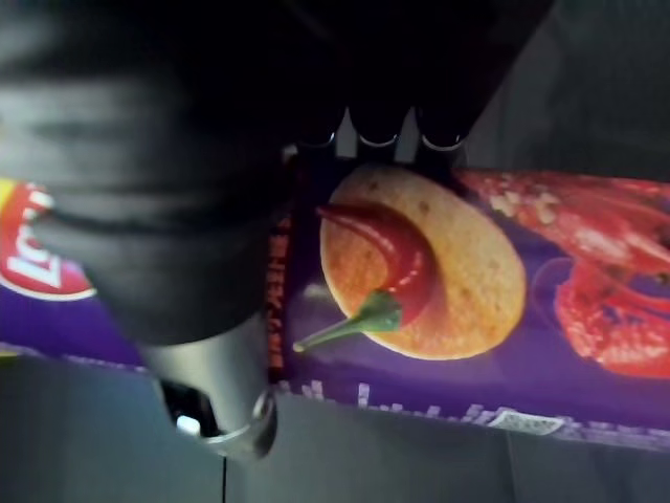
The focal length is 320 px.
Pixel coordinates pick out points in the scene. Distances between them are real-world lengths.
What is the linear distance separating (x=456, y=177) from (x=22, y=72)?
0.295 feet

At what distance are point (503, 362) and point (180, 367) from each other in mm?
76

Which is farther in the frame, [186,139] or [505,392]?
[505,392]

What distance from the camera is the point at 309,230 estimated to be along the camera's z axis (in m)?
0.082

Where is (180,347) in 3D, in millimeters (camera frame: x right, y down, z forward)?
(-28, 16, 61)

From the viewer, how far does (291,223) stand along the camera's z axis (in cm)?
8.2

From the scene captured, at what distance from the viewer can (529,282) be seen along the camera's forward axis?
3.18 inches

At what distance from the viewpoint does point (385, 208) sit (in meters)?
0.086

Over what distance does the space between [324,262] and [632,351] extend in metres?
0.080

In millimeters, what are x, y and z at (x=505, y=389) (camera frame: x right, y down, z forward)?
(46, 32, 82)

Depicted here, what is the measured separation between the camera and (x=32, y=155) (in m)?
0.043

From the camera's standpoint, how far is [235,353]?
6.6 cm

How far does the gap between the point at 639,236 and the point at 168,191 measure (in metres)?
0.107

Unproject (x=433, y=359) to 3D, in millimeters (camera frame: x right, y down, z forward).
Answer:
(28, 25, 82)

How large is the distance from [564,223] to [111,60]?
9.8 cm

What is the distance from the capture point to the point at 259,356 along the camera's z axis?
2.82 inches

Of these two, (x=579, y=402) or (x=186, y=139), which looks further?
(x=579, y=402)

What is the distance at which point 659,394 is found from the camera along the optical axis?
79 mm

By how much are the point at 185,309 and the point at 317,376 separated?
0.141 feet

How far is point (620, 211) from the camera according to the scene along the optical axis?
0.082 metres

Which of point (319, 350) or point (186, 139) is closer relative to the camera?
point (186, 139)
